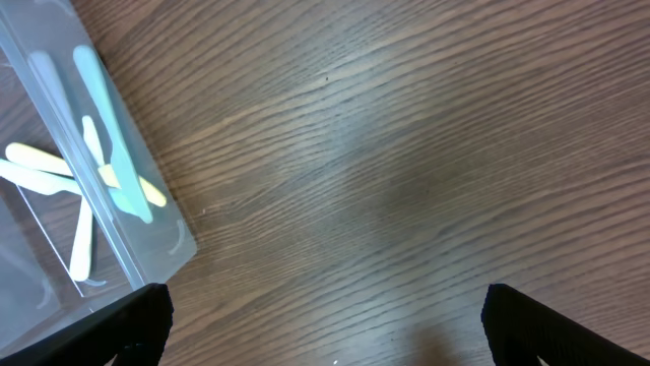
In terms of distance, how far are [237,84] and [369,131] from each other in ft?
0.409

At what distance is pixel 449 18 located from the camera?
0.258 metres

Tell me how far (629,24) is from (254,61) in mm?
288

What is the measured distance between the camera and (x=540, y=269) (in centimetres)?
28.1

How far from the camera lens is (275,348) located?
33.7cm

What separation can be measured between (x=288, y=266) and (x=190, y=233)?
0.104 metres

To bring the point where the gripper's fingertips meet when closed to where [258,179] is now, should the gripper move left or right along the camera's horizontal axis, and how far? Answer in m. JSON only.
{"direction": "left", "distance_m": 0.059}

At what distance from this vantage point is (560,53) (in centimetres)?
25.0

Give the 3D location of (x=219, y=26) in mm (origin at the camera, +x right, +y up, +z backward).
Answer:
(-90, 136, -288)

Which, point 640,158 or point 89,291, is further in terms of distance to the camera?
point 89,291

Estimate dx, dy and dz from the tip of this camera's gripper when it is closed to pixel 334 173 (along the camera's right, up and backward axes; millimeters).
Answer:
(11, 42, -200)

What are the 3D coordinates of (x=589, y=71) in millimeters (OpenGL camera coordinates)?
(204, 84, -249)

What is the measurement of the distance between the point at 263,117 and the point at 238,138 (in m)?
0.032

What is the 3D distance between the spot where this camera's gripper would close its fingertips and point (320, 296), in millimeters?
236

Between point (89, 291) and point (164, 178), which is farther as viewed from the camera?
point (89, 291)

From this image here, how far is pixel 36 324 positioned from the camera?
38.3 cm

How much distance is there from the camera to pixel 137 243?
0.918 feet

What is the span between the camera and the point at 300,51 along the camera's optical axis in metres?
0.281

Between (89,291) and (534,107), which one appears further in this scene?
(89,291)

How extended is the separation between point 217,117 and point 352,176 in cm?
13.5

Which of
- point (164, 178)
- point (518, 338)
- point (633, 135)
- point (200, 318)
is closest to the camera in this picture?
point (518, 338)

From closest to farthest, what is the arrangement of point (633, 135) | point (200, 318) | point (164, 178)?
point (633, 135), point (164, 178), point (200, 318)

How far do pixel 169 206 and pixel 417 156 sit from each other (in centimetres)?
23.5

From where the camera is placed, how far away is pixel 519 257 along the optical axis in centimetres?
28.2

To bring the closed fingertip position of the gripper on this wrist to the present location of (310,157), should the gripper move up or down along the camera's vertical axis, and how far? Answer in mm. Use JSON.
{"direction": "up", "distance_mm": 57}

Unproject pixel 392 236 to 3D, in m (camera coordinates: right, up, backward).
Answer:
(0.063, -0.049, -0.297)

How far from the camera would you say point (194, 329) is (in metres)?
0.349
